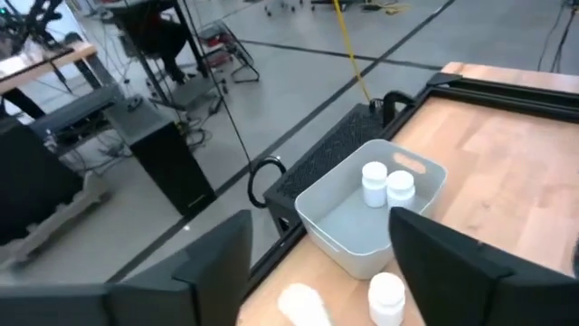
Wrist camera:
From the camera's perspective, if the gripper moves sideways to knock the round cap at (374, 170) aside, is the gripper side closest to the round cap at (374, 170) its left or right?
Right.
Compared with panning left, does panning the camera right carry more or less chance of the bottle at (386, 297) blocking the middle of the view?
More.
